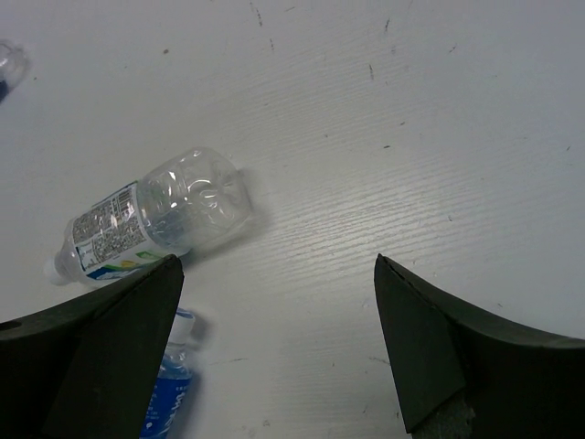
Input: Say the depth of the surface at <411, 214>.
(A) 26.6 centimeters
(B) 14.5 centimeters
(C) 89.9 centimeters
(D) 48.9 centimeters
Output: A
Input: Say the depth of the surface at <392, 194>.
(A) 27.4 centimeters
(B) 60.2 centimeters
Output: A
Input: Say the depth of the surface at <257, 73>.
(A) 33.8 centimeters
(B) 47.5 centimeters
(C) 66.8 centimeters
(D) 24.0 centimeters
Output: A
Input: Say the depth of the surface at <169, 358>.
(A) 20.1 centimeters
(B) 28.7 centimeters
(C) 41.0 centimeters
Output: B
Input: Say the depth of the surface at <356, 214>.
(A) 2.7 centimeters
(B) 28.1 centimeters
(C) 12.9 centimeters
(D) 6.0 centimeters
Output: B
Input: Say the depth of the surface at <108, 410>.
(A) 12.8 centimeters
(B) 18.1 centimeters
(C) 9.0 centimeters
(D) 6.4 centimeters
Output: C
